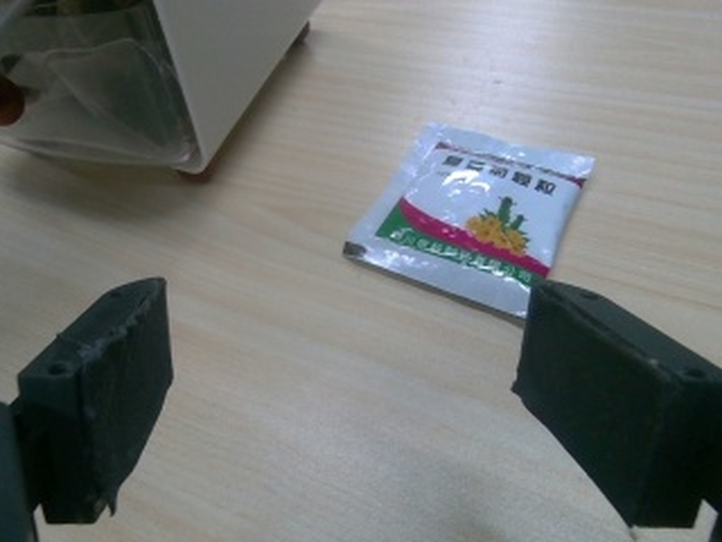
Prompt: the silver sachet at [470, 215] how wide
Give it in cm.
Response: 6.6 cm

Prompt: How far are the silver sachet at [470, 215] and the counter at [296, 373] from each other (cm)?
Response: 8.6 cm

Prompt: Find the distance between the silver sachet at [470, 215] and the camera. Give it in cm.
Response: 18.0 cm

